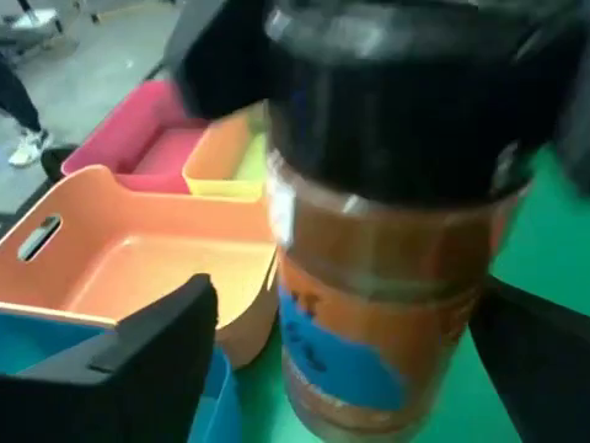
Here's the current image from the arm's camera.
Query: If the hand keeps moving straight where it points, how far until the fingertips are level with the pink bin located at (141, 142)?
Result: approximately 385 mm
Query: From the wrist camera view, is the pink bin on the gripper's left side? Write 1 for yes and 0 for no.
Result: 1
